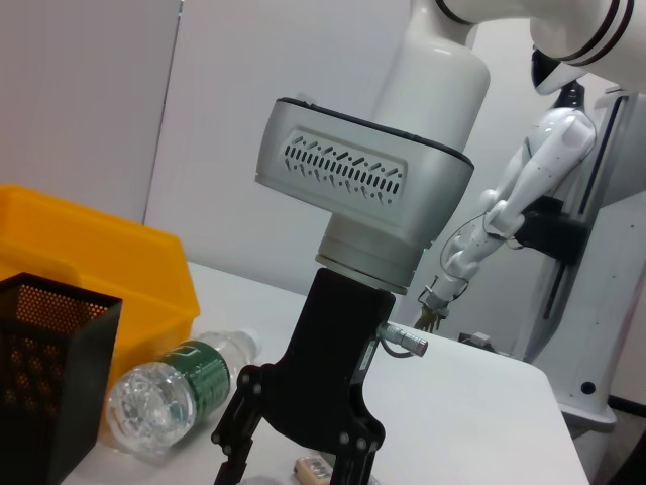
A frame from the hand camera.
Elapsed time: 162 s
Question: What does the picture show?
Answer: A white robot arm with a black gripper reaches down over a white table holding a clear bottle and some containers, with another robot arm in the background.

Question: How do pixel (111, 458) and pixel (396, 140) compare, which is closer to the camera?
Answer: It looks like pixel (396, 140) is nearer.

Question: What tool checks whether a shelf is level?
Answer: A spirit level

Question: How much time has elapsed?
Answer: 162 seconds

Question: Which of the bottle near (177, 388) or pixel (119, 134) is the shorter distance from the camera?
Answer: The bottle near (177, 388) is nearer the lens.

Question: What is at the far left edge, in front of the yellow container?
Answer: It is a black mesh container.

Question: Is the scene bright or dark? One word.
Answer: Bright

